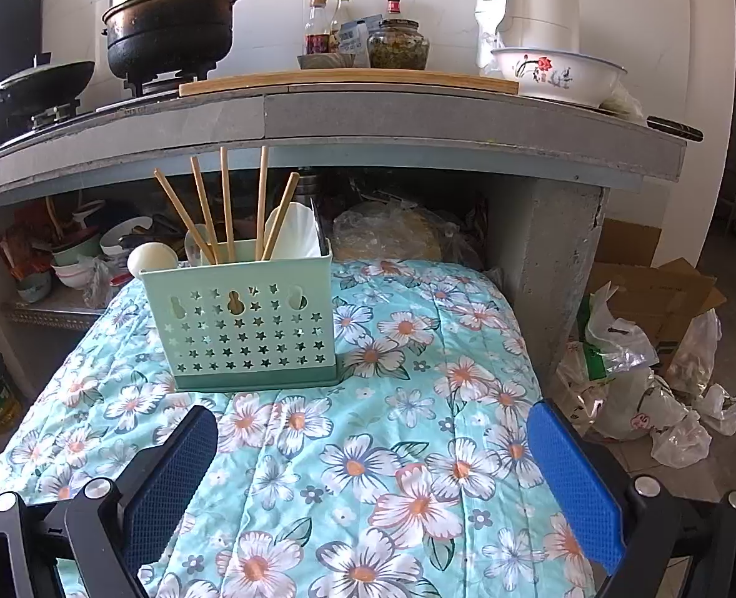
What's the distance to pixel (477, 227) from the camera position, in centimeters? 84.7 centimeters
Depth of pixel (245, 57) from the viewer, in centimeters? 84.4 centimeters
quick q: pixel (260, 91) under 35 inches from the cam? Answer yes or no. yes
